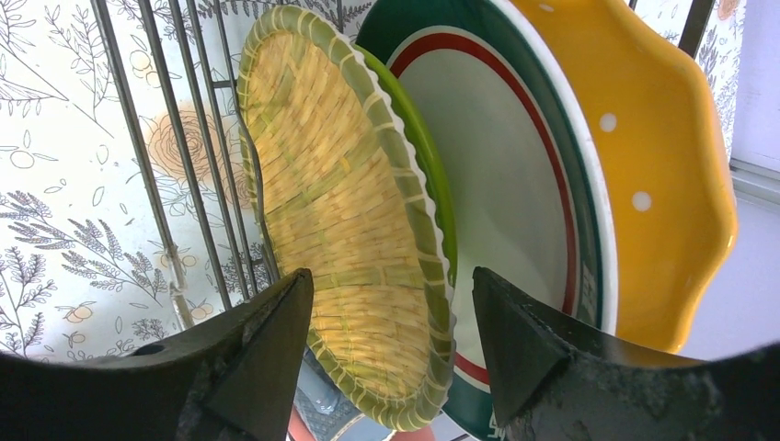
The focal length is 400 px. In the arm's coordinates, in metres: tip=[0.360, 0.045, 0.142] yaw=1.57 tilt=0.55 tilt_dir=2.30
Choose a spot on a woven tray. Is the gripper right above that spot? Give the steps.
Woven tray: pixel (350, 209)
Going straight down, the gripper lands at: (391, 273)
Error right in the picture ≈ -0.003 m
Error up in the picture ≈ 0.013 m
Picture right, in the arm's axes = (cos(yaw), sin(yaw)) = (cos(1.57), sin(1.57)) = (0.001, 1.000)
Picture up, in the arm's axes = (-sin(yaw), cos(yaw)) = (-1.000, 0.001)
Move = error right × picture right + error up × picture up = -0.003 × (0.001, 1.000) + 0.013 × (-1.000, 0.001) = (-0.013, -0.003) m
Goal = tip + move = (0.360, 0.045) + (-0.013, -0.003) = (0.347, 0.042) m
Distance to move = √((-0.013)² + (-0.003)²) = 0.013 m
Lined up (within 0.02 m)? 0.013 < 0.02, so yes
